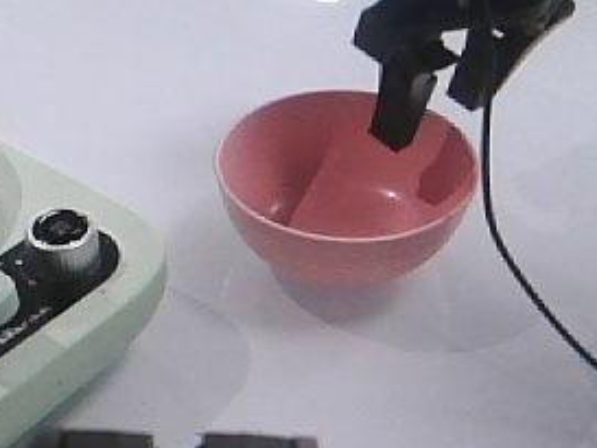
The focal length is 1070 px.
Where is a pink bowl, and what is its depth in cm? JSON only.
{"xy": [340, 210], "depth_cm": 59.4}
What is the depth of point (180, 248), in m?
0.596
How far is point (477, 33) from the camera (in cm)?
49.4
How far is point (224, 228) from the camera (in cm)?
60.8
